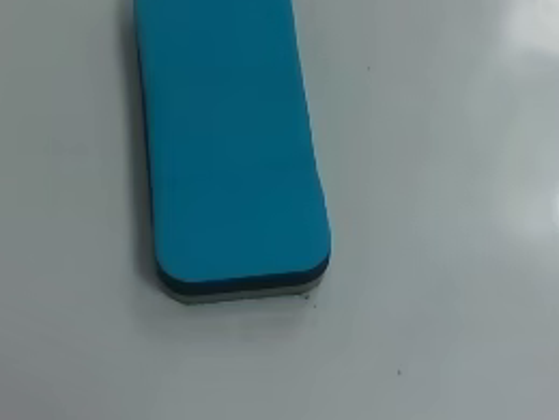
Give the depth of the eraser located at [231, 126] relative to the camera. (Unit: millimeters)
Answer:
That's 428 mm.
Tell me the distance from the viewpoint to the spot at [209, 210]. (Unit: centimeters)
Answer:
Roughly 41.4 cm.
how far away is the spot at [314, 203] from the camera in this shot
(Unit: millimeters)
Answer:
417 mm from the camera.
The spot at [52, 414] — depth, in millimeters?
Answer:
It's 377 mm away.
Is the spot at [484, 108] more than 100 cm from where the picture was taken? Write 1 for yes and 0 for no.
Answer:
0
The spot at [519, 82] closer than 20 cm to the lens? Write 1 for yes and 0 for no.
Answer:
0
